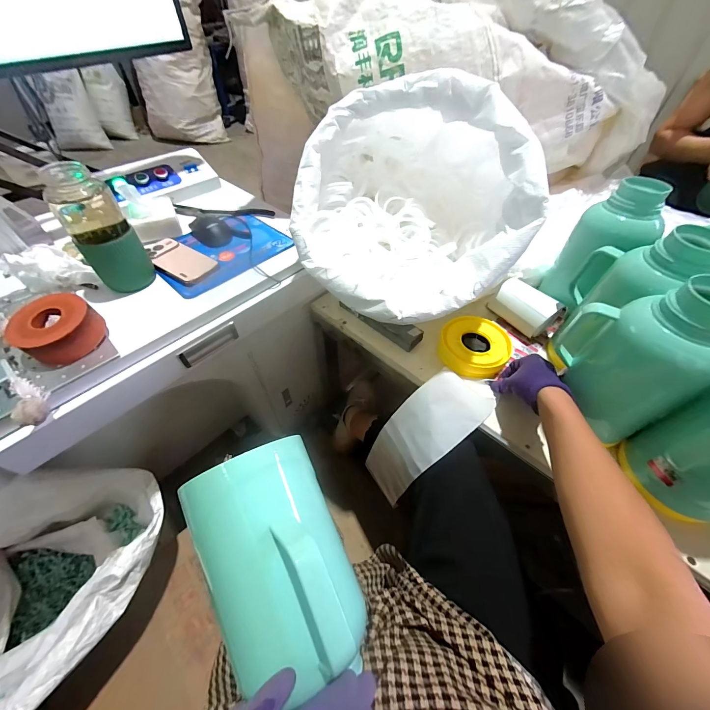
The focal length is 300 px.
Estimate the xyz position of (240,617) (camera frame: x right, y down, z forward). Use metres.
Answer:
(-0.100, 0.229, 0.265)

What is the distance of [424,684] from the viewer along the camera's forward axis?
30.3 centimetres

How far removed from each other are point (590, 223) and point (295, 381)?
2.383 feet

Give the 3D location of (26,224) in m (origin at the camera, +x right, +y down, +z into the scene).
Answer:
(-0.692, -0.275, 0.639)

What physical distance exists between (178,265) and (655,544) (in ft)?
2.521

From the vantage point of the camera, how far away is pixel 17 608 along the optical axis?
708 millimetres

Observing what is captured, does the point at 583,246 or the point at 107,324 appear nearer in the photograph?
the point at 107,324

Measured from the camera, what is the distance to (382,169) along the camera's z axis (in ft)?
1.891

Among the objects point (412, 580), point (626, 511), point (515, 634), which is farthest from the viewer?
point (412, 580)

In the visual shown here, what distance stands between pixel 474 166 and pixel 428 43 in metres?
0.247

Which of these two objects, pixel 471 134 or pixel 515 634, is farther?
pixel 471 134

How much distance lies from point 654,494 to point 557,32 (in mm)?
884

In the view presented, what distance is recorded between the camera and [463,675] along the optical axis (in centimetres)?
32.2

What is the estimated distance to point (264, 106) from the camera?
102.1cm

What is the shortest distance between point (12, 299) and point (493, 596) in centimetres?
90.8

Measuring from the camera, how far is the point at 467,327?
1.974 feet

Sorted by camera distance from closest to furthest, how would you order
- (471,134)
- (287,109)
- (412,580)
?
(412,580), (471,134), (287,109)

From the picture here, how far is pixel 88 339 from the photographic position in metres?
0.452

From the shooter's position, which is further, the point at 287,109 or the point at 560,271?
the point at 287,109

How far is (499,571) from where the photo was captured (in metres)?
0.419

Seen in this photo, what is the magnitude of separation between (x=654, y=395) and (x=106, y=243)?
849 mm

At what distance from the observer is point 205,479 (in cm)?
29.7

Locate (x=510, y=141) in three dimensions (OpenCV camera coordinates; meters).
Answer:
(0.203, -0.279, 0.396)
